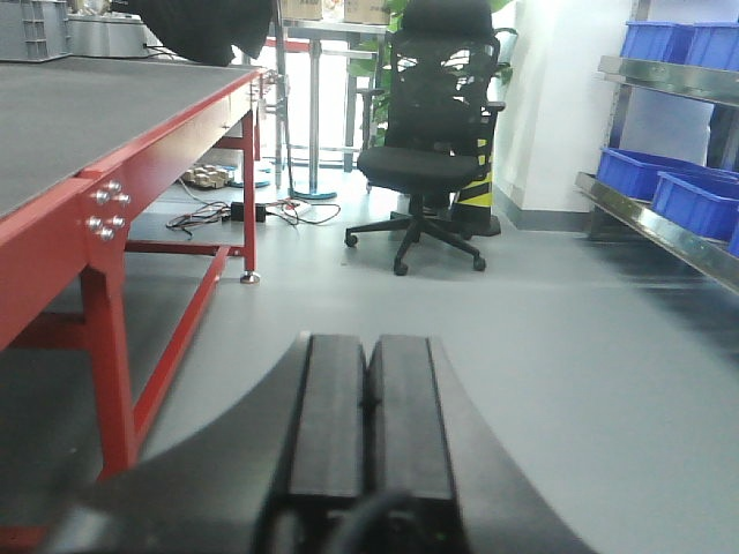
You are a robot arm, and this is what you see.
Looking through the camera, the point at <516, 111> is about 3.07 metres away.
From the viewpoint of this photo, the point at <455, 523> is 0.07 metres away.
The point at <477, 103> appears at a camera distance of 2.54 metres.
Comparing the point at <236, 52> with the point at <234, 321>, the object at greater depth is the point at <236, 52>.
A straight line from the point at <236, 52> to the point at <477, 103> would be 1.06 metres long.
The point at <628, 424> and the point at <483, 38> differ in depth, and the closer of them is the point at <628, 424>.
